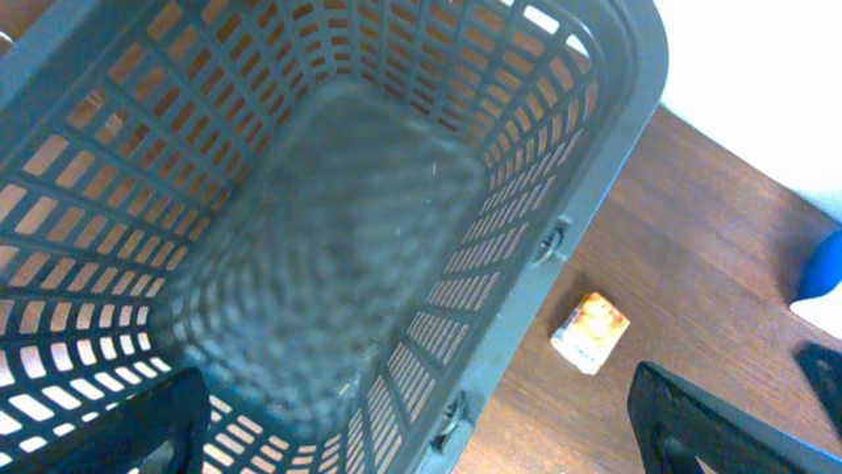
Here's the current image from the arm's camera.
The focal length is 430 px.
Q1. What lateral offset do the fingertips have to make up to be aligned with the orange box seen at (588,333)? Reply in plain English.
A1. The arm's lateral step to align the jaws with the orange box seen at (588,333) is 183 mm to the right.

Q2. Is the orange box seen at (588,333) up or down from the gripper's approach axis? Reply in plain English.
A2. For pointing at the orange box seen at (588,333), the required vertical shift in the gripper's own frame is down.

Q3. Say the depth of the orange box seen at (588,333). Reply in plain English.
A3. The estimated depth of the orange box seen at (588,333) from the camera is 472 mm.

